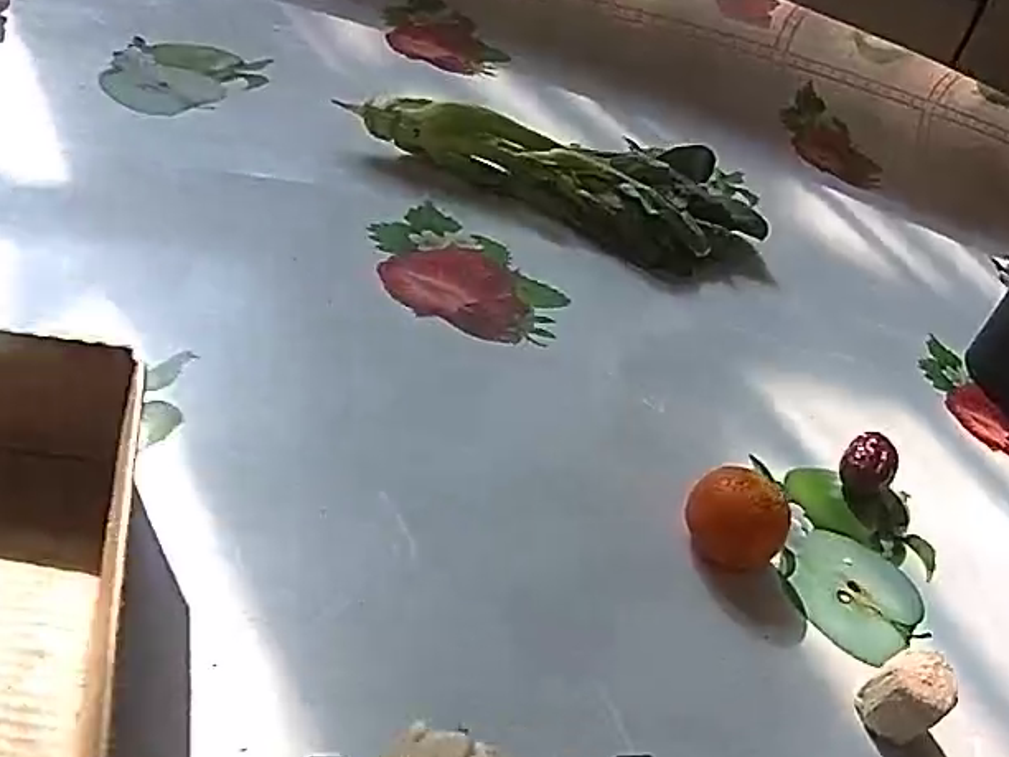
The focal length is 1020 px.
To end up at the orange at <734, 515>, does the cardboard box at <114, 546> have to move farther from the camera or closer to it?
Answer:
Farther
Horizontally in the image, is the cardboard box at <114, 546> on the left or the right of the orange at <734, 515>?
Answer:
Left
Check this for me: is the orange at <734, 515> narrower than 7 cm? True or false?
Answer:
True
